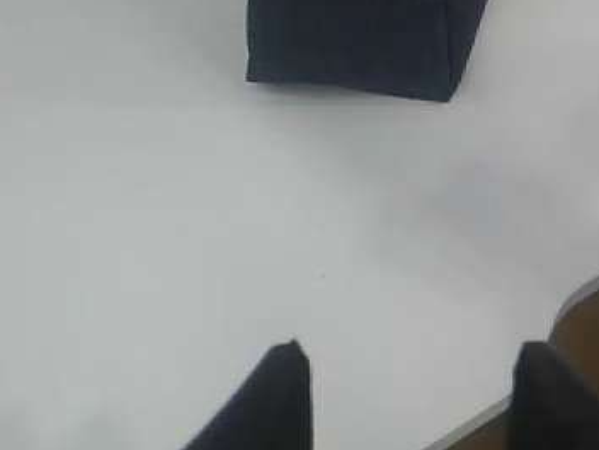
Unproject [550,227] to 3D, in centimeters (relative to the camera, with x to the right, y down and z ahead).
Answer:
(13.6, 0.2, 44.3)

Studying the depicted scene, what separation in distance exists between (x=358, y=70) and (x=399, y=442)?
220 millimetres

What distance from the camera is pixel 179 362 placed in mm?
425

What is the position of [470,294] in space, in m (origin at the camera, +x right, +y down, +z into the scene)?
(0.088, 0.036, 0.425)

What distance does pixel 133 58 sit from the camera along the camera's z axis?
0.552m

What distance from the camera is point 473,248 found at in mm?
440

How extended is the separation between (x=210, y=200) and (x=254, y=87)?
88mm

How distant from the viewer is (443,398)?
1.306 feet

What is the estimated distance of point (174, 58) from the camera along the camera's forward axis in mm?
548

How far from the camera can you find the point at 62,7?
589 mm

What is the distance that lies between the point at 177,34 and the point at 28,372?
0.793 ft

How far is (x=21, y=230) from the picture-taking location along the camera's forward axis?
0.480m

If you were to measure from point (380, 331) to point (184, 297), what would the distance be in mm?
104

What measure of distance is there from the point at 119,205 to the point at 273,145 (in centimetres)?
9.2

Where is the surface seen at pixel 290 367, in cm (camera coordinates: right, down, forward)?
(-0.1, 1.8, 11.1)

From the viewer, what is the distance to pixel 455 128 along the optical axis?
0.488 meters

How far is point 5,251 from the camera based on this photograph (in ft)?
1.552

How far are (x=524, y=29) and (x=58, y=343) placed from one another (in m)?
0.337
